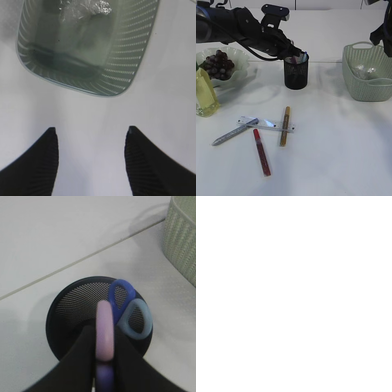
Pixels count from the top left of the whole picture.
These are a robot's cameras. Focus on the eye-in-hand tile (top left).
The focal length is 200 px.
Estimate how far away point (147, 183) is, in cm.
8.1
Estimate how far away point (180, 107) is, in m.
0.399
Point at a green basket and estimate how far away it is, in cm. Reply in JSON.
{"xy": [133, 49], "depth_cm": 28.7}
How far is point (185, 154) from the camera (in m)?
0.412
